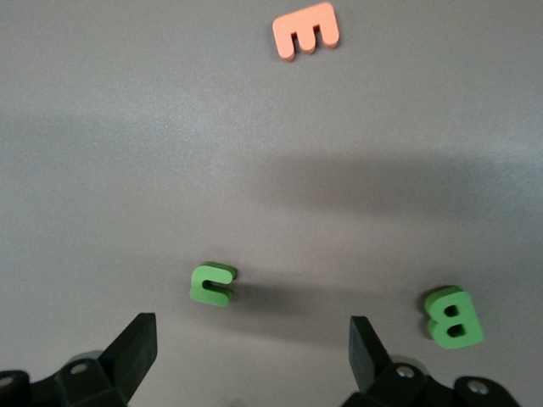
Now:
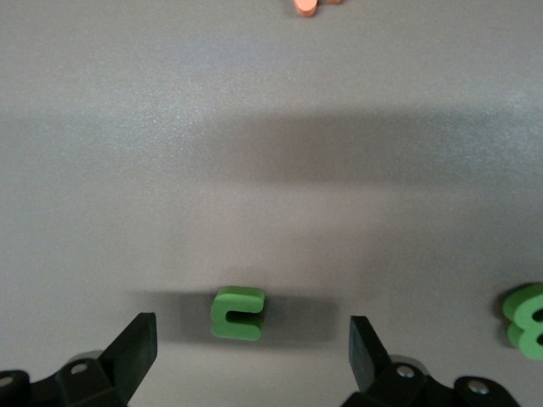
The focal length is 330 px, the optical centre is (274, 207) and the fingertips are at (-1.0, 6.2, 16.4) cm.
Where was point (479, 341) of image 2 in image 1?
[405, 330]
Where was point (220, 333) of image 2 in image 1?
[195, 297]
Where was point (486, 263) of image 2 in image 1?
[416, 268]
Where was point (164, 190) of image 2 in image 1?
[167, 179]
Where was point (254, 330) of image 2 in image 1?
[224, 298]
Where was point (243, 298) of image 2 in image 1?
[218, 271]
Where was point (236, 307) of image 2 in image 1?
[211, 277]
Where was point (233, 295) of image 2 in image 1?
[210, 267]
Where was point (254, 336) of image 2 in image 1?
[223, 303]
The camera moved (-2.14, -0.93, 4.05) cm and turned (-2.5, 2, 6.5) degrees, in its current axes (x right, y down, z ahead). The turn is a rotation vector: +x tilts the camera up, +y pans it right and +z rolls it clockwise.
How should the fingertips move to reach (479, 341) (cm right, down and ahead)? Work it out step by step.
Match in image 1: (405, 330)
Lens distortion: small
With the camera's turn undone = (405, 330) rotated by (2.5, -2, -6.5) degrees = (402, 298)
Shift in x = 402 − 479 = -77 px
Pixels from centre = 402 − 274 = 128 px
Depth = (focal length × move right − pixels from centre × move ahead) / shift = (330 × (-2.14) − 128 × 4.05) / (-77) = (-706.2 − 518.4) / (-77) = -1224.6 / (-77) = 15.9 cm
Right of the camera ≈ 10.1 cm
Down from the camera ≈ 6.5 cm
Offset = (right, down, depth) − fingertips = (10.1, 6.5, 15.9) − (-1.0, 6.2, 16.4) = (11.1, 0.3, -0.5) cm
Between the fingers? no
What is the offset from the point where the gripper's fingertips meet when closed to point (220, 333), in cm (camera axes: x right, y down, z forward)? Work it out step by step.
Match in image 1: (195, 297)
Lens distortion: small
With the camera's turn undone = (195, 297) rotated by (2.5, -2, -6.5) degrees = (194, 291)
Shift in y = 291 − 333 = -42 px
Pixels from centre = 291 − 207 = 84 px
Depth = (focal length × move down − pixels from centre × move ahead) / shift = (330 × (-0.93) − 84 × 4.05) / (-42) = (-306.9 − 340.2) / (-42) = -647.1 / (-42) = 15.4 cm
Right of the camera = (x − centre x) × depth / focal length = (220 − 274) × 15.4 / 330 = -2.5 cm
Down from the camera = (y − centre y) × depth / focal length = (333 − 207) × 15.4 / 330 = 5.9 cm
Offset = (right, down, depth) − fingertips = (-2.5, 5.9, 15.4) − (-1.0, 6.2, 16.4) = (-1.5, -0.3, -1.0) cm
Between the fingers? yes
